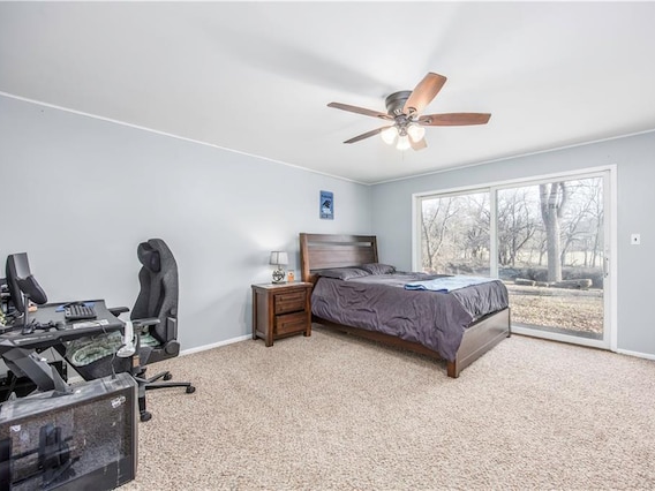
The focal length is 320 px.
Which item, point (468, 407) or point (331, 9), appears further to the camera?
point (468, 407)

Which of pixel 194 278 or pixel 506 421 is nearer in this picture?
pixel 506 421

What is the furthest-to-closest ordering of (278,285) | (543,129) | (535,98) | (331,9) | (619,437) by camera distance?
(278,285)
(543,129)
(535,98)
(619,437)
(331,9)

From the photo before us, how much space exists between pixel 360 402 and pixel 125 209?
2.78 meters

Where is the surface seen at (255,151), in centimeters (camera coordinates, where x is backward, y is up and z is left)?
(-397, 117, 89)

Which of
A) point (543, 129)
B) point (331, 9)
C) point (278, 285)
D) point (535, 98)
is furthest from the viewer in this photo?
point (278, 285)

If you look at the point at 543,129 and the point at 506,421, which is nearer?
the point at 506,421

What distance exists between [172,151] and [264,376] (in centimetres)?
250

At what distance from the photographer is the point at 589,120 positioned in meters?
2.88

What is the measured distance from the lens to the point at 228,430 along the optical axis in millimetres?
2080

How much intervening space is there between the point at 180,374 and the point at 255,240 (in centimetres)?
177

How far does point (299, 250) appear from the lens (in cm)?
465

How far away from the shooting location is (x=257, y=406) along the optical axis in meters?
2.38

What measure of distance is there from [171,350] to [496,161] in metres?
4.40

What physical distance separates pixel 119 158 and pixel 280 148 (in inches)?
64.3

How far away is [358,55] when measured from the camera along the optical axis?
1.96m

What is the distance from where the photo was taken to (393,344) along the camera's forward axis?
3.40m

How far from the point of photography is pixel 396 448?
6.10 ft

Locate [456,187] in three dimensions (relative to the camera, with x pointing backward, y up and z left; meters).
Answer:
(-4.67, 0.88, -1.95)

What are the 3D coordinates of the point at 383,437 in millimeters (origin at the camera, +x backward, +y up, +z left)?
(-1972, -1208, -356)

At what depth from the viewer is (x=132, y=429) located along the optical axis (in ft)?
5.54

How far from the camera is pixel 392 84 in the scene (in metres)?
2.27

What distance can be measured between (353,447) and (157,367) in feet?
7.26
